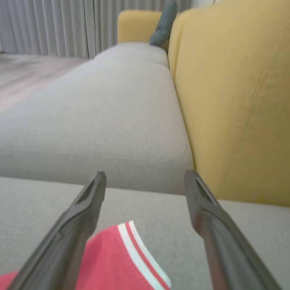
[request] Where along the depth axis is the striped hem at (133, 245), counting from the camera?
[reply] 15.5 centimetres.
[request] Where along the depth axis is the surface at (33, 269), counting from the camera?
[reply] 5.5 centimetres.
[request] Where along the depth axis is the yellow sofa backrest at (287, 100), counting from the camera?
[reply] 29.3 centimetres.
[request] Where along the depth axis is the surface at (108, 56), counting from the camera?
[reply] 144.5 centimetres.
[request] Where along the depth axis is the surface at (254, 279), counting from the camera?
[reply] 5.3 centimetres.
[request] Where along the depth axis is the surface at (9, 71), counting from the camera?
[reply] 238.3 centimetres.
